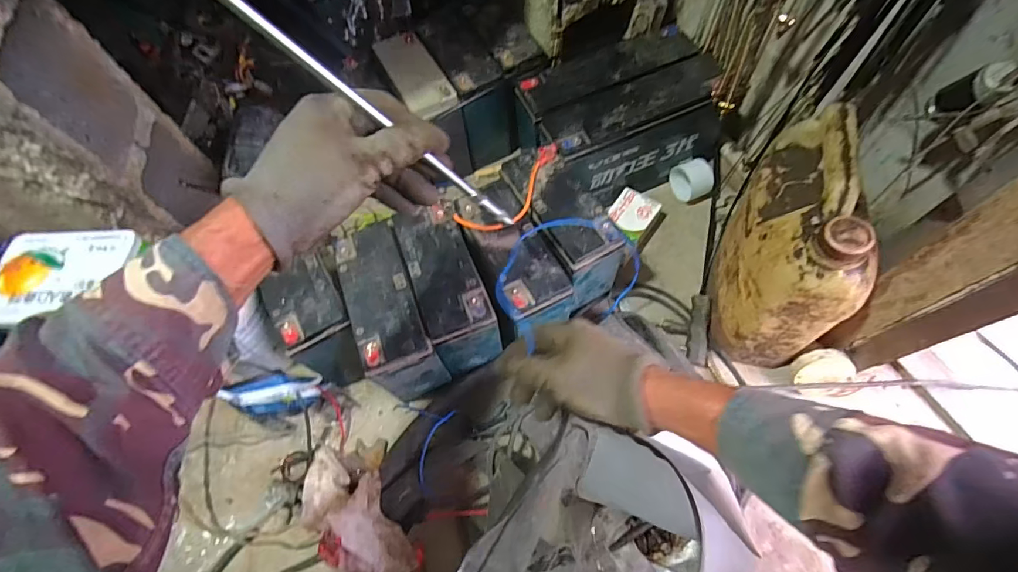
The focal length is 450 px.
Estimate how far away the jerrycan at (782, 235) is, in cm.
52.9
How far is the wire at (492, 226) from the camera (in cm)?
55.2
